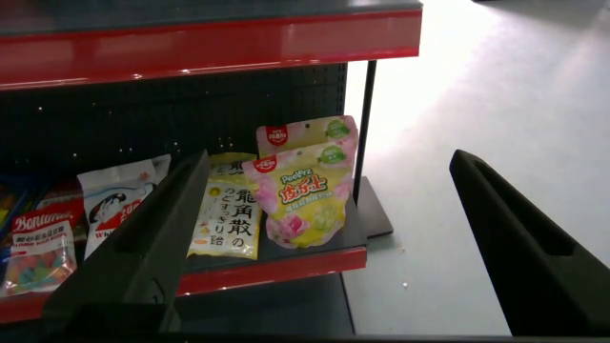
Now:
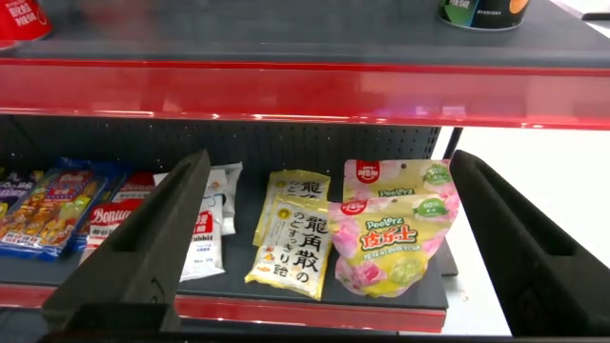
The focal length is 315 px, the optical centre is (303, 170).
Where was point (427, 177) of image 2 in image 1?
[329, 132]
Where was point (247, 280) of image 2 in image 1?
[187, 255]
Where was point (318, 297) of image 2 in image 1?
[255, 257]
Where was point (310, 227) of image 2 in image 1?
[241, 199]
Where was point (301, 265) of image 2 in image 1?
[235, 232]
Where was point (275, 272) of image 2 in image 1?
[212, 243]
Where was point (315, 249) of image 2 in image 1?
[246, 216]
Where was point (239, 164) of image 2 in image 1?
[167, 155]
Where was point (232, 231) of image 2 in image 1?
hidden
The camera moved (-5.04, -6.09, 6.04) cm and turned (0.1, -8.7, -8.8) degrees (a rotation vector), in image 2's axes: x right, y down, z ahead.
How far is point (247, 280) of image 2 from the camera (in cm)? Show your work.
In image 1: (187, 255)
Lens distortion: small
Without the rotation = (187, 255) rotated by (-0.1, 8.7, 8.8) degrees = (228, 237)
Disparity in y = 237 - 280 = -43 px
Pixels from centre = 237 - 170 = 67 px
Depth = (focal length * move down - pixels from centre * move ahead) / disparity = (315 * (-6.09) - 67 * 6.04) / (-43) = (-1918.35 - 404.68) / (-43) = -2323.03 / (-43) = 54.0 cm
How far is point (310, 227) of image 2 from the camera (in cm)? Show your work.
In image 1: (241, 199)
Lens distortion: small
Without the rotation = (241, 199) rotated by (-0.1, 8.7, 8.8) degrees = (286, 193)
Disparity in y = 193 - 227 = -34 px
Pixels from centre = 193 - 170 = 23 px
Depth = (focal length * move down - pixels from centre * move ahead) / disparity = (315 * (-6.09) - 23 * 6.04) / (-34) = (-1918.35 - 138.92) / (-34) = -2057.27 / (-34) = 60.5 cm
